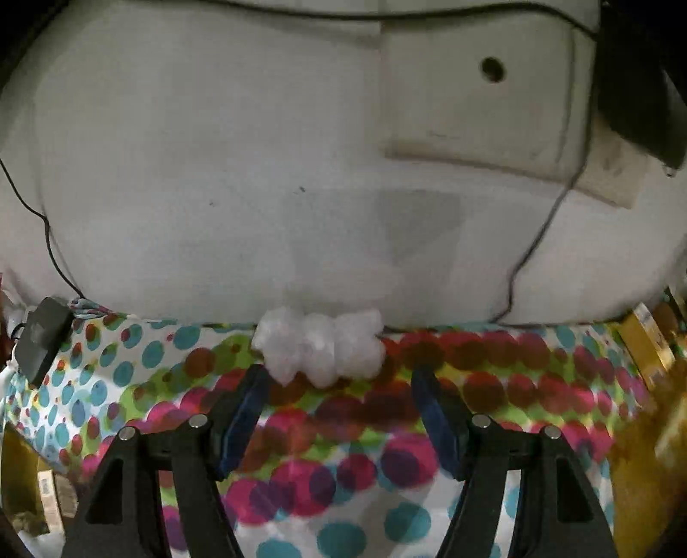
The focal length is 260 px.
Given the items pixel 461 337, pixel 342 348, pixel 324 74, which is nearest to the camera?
pixel 324 74

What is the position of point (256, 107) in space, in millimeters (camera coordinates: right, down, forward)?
(-32, -72, 79)

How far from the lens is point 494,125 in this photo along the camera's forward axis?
7.3 centimetres

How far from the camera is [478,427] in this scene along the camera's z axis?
0.217ft

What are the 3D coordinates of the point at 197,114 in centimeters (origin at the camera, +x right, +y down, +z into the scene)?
(-5.9, -7.5, 7.8)

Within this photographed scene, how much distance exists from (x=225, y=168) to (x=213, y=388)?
0.127m

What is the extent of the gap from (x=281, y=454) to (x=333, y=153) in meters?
0.145

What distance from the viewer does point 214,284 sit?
15.3cm

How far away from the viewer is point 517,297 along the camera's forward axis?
0.142 meters

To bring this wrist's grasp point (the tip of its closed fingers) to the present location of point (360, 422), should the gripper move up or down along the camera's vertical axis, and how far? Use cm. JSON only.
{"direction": "down", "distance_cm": 3.4}

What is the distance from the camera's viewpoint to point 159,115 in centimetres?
7.5

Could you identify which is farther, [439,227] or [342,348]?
[342,348]

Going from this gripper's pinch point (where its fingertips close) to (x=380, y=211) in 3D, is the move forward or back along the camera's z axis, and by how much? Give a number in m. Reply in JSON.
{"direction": "back", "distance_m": 0.020}

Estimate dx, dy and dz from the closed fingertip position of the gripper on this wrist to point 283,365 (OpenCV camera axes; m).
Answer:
(-0.030, 0.003, 0.006)

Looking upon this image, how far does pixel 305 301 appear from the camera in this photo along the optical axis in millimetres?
159

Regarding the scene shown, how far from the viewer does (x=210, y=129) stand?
8.4cm

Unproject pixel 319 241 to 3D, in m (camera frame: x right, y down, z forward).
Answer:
(-0.010, -0.026, 0.126)

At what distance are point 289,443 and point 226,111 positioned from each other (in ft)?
0.523

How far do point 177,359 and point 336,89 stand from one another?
187 millimetres

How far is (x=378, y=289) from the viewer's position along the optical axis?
0.481ft

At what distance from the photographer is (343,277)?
0.465 ft

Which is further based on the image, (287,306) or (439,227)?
(287,306)

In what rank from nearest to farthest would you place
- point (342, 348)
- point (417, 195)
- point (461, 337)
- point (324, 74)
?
point (324, 74)
point (417, 195)
point (342, 348)
point (461, 337)

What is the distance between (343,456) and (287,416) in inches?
1.51

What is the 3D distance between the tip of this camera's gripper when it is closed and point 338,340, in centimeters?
1.4

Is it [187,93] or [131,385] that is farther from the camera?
[131,385]

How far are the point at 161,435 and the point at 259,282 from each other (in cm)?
10.2
